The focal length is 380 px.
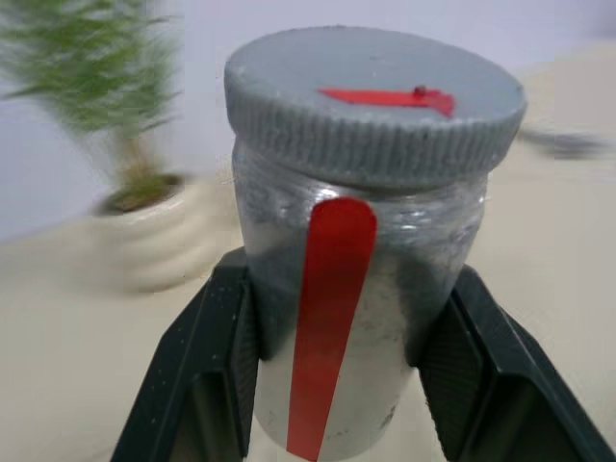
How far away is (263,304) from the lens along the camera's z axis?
0.07 meters

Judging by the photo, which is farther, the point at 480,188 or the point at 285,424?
the point at 285,424

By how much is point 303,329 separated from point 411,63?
2.01 inches

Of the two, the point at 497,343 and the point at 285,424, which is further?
the point at 285,424

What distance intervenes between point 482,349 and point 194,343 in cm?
4.6

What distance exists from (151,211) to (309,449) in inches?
8.35

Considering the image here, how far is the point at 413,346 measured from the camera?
7.4cm

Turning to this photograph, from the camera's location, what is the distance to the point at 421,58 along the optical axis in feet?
0.23

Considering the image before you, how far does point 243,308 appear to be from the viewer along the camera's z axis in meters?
0.07

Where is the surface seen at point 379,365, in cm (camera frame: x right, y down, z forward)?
(1.4, 2.5, 7.2)

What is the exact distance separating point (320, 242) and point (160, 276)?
0.828 feet

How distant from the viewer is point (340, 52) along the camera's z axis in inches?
2.66

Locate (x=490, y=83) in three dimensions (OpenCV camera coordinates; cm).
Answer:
(3.1, -2.5, 6.3)

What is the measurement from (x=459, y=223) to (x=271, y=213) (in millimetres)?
29

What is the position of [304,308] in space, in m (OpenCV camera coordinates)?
(-0.001, 0.013, 0.064)

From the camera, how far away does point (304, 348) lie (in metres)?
0.07

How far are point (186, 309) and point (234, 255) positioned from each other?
1.6 centimetres

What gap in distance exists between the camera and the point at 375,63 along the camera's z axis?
0.215ft

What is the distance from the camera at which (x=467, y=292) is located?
70mm

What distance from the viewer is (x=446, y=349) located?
7.0 centimetres
